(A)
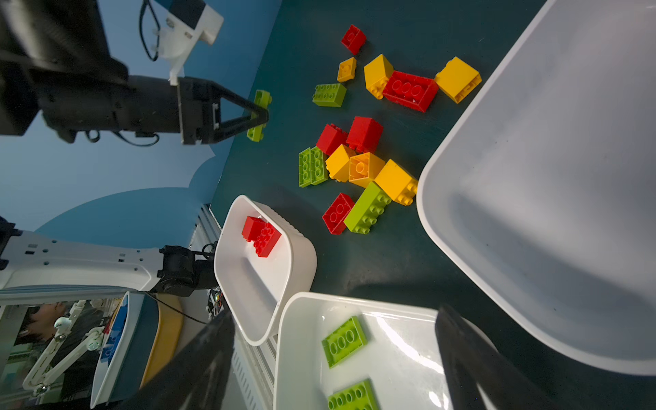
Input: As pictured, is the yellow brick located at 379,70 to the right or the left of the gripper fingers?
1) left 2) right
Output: 2)
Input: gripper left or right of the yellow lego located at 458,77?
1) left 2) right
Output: 1)
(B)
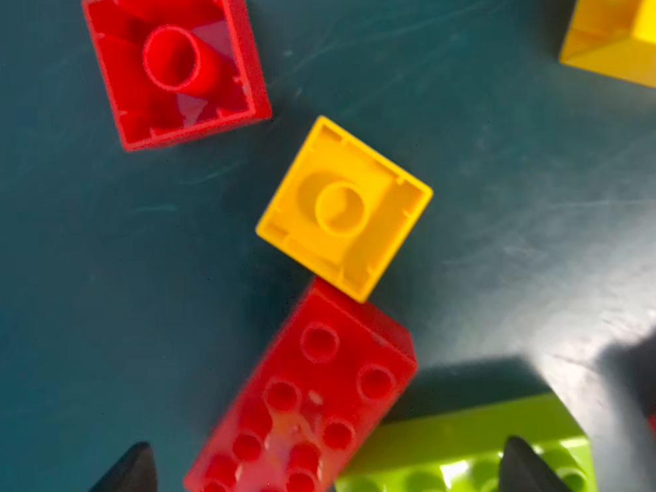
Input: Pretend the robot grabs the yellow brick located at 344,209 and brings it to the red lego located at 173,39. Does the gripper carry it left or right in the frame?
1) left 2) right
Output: 1)
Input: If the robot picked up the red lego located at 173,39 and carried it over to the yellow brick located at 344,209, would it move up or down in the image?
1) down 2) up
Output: 1)
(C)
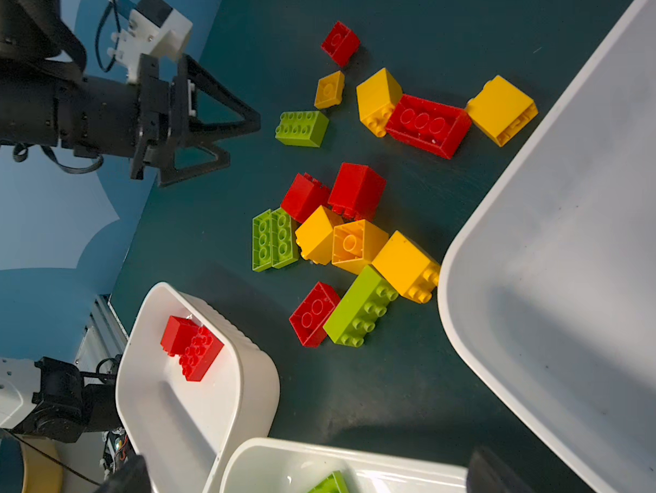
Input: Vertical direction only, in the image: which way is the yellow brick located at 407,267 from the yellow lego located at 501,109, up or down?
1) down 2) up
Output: 1)
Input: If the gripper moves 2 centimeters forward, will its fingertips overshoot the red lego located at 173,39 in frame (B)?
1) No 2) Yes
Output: 1)
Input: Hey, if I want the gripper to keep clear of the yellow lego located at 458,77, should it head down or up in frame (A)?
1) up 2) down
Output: 2)
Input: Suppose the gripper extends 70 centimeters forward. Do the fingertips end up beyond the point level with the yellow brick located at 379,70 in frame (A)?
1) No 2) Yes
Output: 2)
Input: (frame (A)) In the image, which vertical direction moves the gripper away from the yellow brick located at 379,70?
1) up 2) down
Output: 2)
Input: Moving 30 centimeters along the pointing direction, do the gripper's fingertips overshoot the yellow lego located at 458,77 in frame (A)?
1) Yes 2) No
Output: 1)
